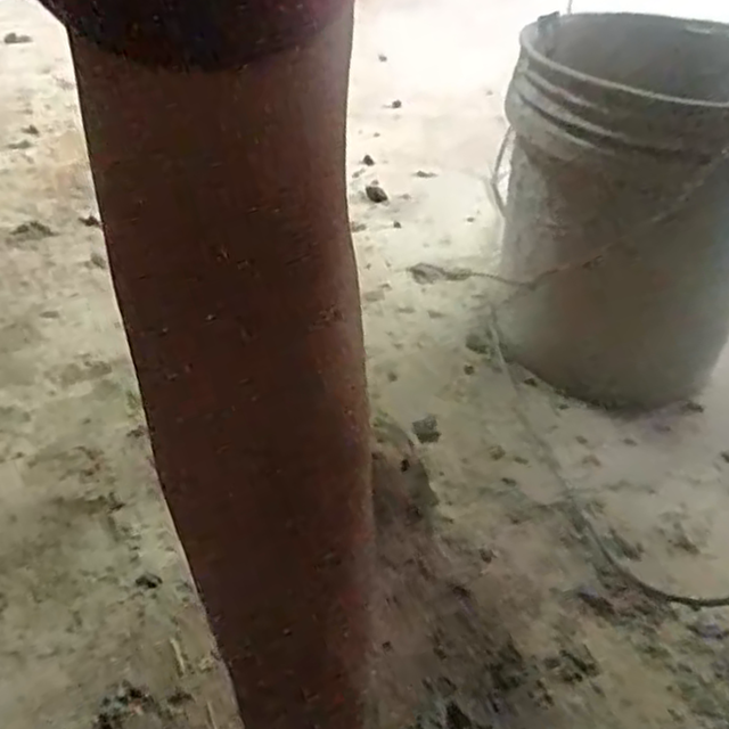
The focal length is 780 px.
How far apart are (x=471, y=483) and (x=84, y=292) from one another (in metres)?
0.524

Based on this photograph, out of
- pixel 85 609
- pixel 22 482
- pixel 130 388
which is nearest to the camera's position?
pixel 85 609

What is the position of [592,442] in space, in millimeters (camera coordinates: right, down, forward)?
(226, 75, 766)

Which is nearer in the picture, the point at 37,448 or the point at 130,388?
the point at 37,448

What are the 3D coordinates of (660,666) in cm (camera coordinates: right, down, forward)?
(21.5, 21.8, 56.9)

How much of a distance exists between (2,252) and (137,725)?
688mm

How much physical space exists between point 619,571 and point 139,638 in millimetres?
370

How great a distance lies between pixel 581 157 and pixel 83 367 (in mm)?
533

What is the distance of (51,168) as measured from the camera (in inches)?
48.40

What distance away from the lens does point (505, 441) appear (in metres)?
0.746

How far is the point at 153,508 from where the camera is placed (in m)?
0.674

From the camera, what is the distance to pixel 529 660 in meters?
0.568

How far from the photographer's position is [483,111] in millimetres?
1612

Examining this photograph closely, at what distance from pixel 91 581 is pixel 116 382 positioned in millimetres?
246

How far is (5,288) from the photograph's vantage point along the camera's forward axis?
94.0cm

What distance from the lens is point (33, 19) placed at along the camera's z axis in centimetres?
176.8

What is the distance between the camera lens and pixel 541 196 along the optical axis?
2.427ft

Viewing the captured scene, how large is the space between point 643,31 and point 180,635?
759mm

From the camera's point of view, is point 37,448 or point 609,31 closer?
point 37,448

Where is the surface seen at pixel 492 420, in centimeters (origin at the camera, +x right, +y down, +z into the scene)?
(12.8, 5.4, 77.0)

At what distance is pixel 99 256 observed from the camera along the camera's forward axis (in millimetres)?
1004

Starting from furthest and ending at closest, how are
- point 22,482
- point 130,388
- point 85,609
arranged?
point 130,388, point 22,482, point 85,609
